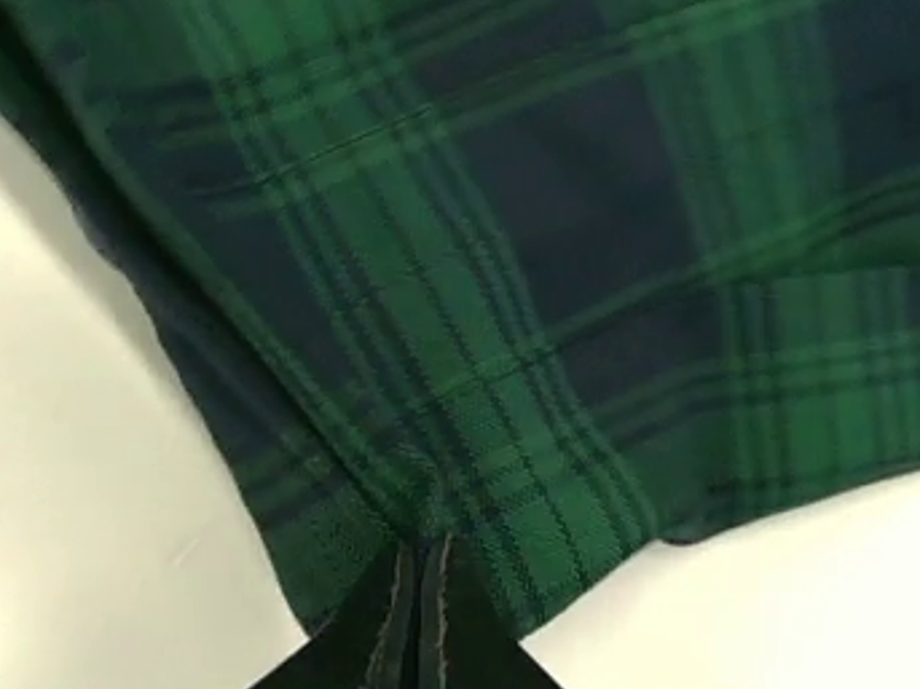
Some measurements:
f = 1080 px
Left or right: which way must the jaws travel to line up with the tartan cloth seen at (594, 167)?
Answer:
right
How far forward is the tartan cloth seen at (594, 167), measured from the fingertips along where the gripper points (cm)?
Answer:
~7.9 centimetres
